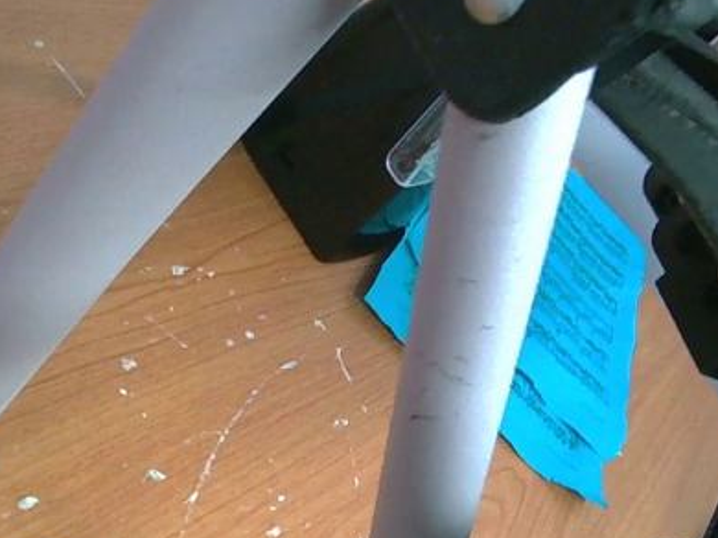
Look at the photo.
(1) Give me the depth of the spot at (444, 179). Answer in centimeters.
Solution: 8.0 centimeters
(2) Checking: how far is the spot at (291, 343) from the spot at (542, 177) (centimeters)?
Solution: 28.5 centimeters
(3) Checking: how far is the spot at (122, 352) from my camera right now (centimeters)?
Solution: 28.9 centimeters
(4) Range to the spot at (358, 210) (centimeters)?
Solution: 37.2 centimeters
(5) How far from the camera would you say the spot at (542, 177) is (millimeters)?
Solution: 76 millimeters
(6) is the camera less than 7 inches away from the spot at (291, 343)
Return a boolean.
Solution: false
